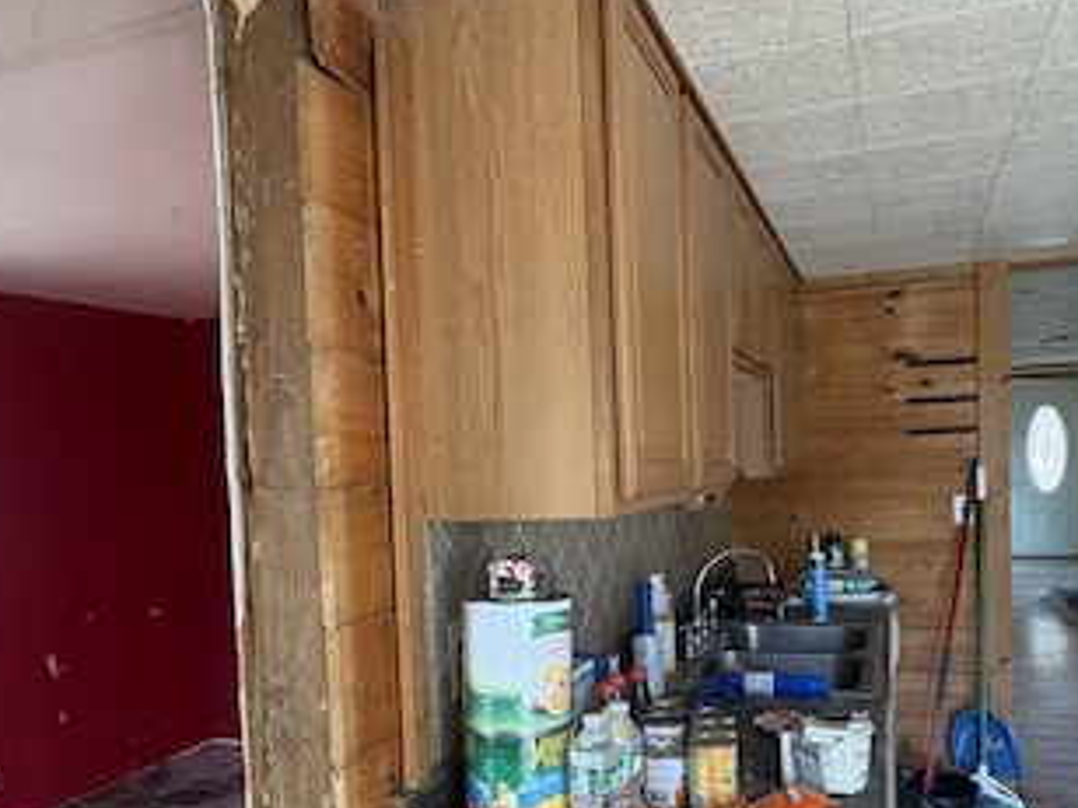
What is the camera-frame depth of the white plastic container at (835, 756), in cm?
159.2
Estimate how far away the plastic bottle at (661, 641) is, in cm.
234.2
